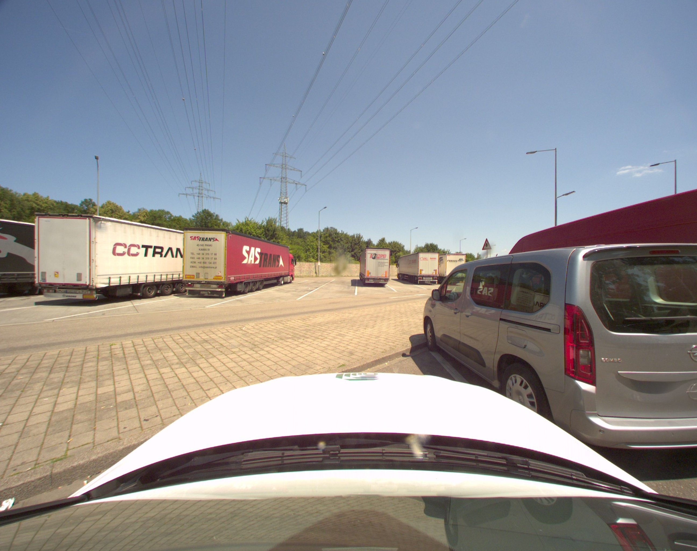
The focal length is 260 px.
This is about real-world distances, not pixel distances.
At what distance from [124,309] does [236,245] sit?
6.52 metres

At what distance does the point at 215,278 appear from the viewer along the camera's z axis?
15091 mm

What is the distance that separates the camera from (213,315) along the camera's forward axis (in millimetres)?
9617

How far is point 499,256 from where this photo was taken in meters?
3.13

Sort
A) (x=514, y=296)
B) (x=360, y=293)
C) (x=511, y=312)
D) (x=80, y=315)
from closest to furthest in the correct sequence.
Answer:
(x=511, y=312)
(x=514, y=296)
(x=80, y=315)
(x=360, y=293)

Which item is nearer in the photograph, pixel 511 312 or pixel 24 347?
pixel 511 312

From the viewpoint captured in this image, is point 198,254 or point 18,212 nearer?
point 198,254

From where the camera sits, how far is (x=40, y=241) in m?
11.4

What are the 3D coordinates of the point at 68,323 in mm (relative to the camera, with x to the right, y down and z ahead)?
(-9204, 1567, 8416)

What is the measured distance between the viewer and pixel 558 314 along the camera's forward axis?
2.12 metres

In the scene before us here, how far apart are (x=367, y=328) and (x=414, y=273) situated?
28140 mm

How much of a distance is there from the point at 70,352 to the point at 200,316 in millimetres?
4893

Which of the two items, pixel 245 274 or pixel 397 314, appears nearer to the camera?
pixel 397 314

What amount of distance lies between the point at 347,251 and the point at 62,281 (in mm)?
49313

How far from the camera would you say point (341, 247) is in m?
57.5

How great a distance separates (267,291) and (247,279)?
2.31 m

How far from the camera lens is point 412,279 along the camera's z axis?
35173 millimetres

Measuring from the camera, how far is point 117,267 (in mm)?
12596

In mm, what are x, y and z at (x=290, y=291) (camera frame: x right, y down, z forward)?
(-4948, 1359, 20613)

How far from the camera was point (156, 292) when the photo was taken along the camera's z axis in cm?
1532

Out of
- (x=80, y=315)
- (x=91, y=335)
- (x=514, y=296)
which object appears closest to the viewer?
(x=514, y=296)

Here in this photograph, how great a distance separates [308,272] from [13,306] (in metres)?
36.8

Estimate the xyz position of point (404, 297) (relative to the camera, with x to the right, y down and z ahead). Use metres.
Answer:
(3.21, 1.46, 16.53)
